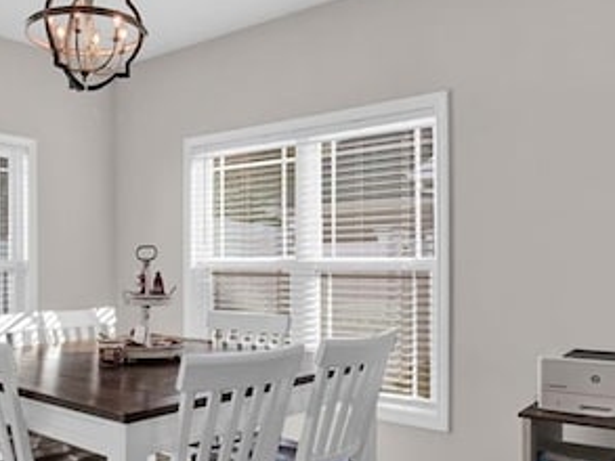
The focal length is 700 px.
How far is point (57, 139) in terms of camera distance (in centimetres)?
451

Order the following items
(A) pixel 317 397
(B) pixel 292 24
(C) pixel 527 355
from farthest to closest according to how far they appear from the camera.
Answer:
(B) pixel 292 24 → (C) pixel 527 355 → (A) pixel 317 397

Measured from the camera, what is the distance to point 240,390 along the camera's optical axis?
1.90 meters

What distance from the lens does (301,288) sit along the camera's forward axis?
4.09m

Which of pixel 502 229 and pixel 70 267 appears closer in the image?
pixel 502 229

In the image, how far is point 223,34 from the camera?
4.40 m

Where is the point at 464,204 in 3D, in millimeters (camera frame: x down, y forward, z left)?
(-114, 3570, -718)

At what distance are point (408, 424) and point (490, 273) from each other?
2.82 feet

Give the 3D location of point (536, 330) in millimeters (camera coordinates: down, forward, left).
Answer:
(455, 3356, -986)

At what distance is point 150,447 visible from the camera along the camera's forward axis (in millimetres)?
1856

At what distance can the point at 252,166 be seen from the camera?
4356mm

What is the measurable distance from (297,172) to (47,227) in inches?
66.2

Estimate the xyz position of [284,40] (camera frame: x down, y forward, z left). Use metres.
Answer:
(-1.08, 4.17, 0.16)

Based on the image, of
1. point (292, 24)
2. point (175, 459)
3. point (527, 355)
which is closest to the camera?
point (175, 459)

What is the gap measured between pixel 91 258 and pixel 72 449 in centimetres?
235

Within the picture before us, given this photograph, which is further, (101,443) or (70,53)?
(70,53)

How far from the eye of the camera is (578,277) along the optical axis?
129 inches

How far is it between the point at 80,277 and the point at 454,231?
97.1 inches

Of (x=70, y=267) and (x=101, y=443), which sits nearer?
(x=101, y=443)

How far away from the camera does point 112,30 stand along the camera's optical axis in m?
2.48

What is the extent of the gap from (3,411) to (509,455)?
2340mm

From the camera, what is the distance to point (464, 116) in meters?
3.59

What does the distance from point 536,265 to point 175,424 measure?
202cm
